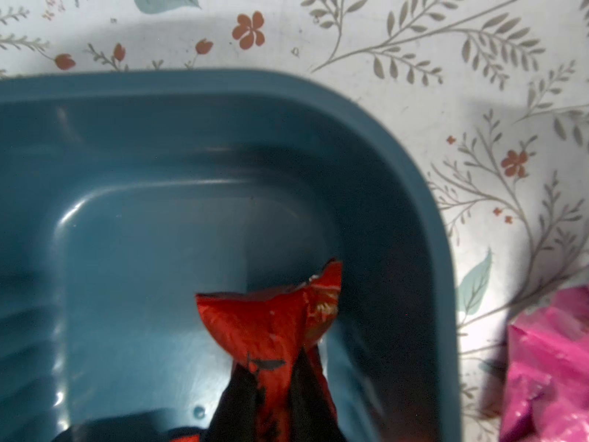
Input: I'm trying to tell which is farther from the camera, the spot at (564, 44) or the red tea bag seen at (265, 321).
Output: the spot at (564, 44)
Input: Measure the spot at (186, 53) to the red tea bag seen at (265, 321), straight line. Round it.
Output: My estimate is 12 centimeters.
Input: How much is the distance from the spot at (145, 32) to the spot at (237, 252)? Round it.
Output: It's about 11 centimeters.
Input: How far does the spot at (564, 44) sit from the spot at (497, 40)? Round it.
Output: Roughly 3 centimeters.
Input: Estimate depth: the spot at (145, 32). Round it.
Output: It's 11 centimeters away.
